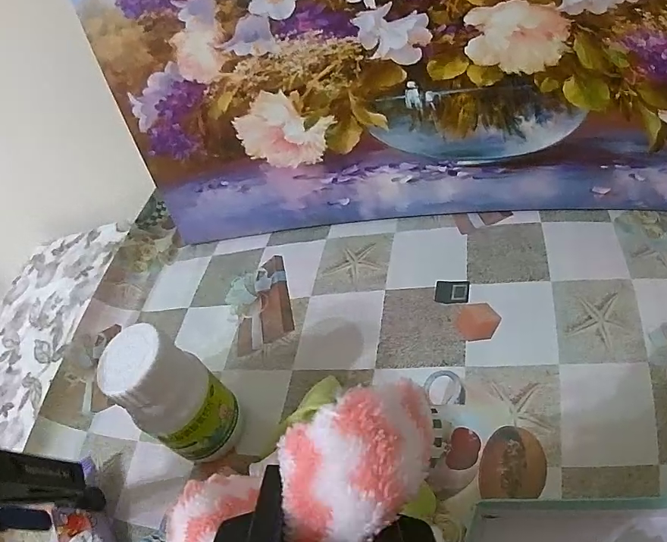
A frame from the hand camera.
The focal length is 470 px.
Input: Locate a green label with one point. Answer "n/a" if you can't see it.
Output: (211, 421)
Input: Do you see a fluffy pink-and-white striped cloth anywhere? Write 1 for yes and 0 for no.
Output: 1
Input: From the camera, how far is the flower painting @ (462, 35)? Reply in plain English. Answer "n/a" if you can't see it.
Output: The range from the camera to the flower painting @ (462, 35) is 0.303 m.
